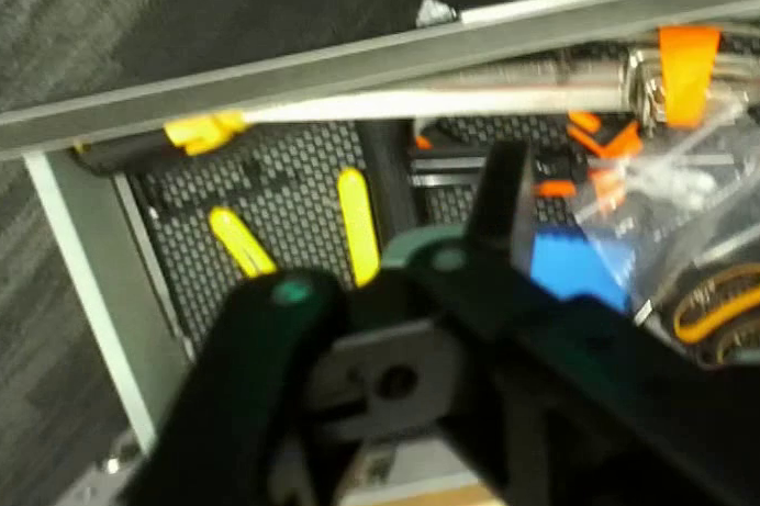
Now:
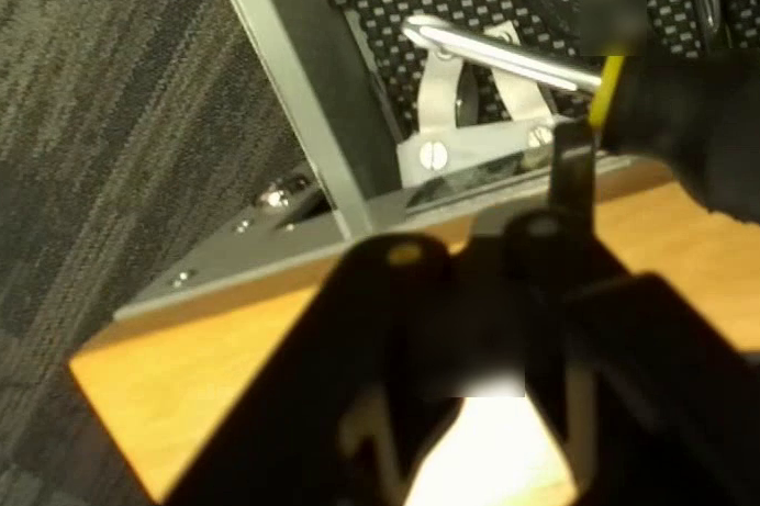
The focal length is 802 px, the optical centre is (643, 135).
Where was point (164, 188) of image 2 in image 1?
[22, 295]
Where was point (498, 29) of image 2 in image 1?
hidden
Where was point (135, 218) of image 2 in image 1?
out of view
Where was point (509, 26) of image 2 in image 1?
hidden
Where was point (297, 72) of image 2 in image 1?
[139, 402]
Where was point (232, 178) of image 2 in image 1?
hidden
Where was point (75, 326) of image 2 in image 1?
out of view
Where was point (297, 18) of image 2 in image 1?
[145, 362]
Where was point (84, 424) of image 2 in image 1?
out of view
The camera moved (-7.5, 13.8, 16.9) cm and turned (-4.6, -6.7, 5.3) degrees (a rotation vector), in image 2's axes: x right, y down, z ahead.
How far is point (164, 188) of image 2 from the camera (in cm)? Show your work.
In image 1: (22, 295)
Lens distortion: small
Without the rotation = (22, 295) rotated by (4.6, 6.7, -5.3) degrees = (180, 267)
Shift in y = 267 - 188 = 79 px
Pixels from centre = 267 - 135 = 132 px
Depth = (focal length * move down - pixels from centre * move ahead) / shift = (802 * 13.8 - 132 * 16.9) / 79 = (11067.6 - 2230.8) / 79 = 8836.8 / 79 = 111.9 cm
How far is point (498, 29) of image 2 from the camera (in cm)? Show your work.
In image 1: hidden, so can't triangulate
Estimated depth ~ 28.9 cm
